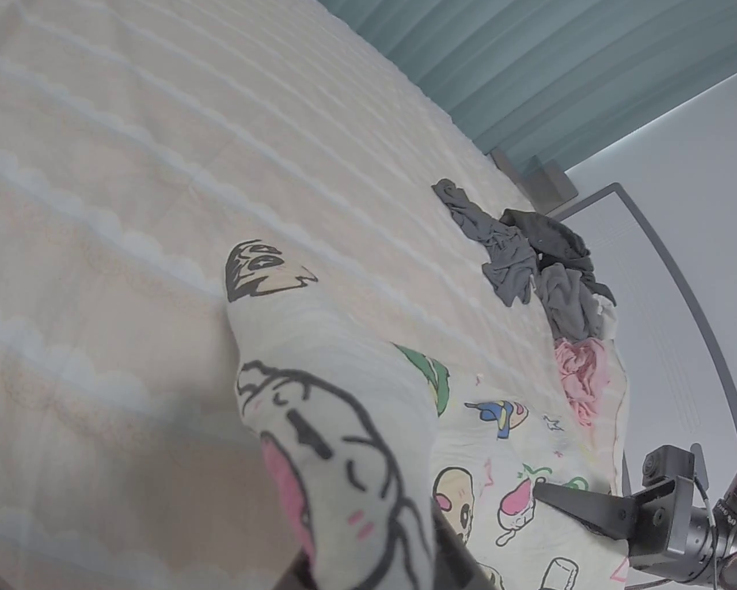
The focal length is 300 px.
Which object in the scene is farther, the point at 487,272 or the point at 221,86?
the point at 487,272

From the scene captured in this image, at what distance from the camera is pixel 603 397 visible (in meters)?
0.574

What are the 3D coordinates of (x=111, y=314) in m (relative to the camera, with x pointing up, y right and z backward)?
(-0.007, -0.128, -0.121)

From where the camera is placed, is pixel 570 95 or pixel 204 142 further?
pixel 570 95

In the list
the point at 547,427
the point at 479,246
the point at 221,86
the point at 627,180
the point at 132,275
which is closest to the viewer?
the point at 132,275

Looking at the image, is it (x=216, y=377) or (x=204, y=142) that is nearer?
(x=216, y=377)

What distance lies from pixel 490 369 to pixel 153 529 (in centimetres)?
35.7

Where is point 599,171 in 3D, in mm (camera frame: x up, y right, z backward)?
(679, 1208, -1266)

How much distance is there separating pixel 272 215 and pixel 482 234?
41.1 centimetres

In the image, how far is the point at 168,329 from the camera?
14.1 cm

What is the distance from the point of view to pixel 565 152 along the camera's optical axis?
4.654 feet

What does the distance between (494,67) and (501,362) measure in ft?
4.555

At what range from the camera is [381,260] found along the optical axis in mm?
296

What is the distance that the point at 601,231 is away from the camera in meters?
1.123

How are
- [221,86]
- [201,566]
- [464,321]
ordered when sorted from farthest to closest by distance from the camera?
[464,321] > [221,86] > [201,566]

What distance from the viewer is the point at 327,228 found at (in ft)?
0.868

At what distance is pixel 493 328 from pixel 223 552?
0.398 m

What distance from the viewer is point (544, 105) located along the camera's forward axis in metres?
1.213

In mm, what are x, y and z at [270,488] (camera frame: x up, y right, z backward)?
(-101, -53, -135)

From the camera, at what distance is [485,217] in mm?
546

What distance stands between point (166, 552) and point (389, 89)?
2.816 ft

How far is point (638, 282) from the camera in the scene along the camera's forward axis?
2.978 ft

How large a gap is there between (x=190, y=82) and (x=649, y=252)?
4.816 ft
